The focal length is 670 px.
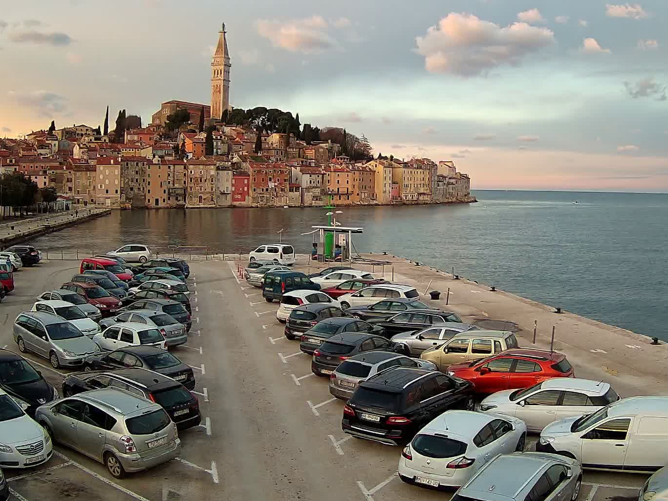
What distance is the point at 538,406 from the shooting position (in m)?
11.0

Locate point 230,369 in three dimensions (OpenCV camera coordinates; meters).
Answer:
(-2.40, 2.79, 16.00)

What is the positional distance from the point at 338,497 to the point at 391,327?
32.9ft

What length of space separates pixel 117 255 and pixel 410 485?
103 feet

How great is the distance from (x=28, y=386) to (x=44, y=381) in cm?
43

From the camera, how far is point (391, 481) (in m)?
9.62

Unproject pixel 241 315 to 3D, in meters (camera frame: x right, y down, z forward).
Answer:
(-3.10, 2.20, 23.04)

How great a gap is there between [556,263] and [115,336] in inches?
2112

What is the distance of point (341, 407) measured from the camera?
1306 cm

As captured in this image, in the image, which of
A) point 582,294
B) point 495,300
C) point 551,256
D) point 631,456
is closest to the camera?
point 631,456

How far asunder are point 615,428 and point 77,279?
21053 mm

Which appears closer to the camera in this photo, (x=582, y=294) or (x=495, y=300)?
(x=495, y=300)

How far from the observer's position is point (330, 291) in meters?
26.1

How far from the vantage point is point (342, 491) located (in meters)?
9.33

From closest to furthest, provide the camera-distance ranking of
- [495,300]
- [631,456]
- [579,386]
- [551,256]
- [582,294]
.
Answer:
[631,456] → [579,386] → [495,300] → [582,294] → [551,256]

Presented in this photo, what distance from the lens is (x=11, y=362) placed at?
12.9 metres

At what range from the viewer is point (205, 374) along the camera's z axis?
51.1ft

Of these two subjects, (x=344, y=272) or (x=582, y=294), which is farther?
(x=582, y=294)

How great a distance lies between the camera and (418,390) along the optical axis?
10966 mm

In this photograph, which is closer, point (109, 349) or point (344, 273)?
point (109, 349)

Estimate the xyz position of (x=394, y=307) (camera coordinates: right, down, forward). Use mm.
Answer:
(1900, 1789, 20923)

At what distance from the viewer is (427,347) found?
16.6 meters

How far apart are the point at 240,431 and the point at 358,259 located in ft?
93.0
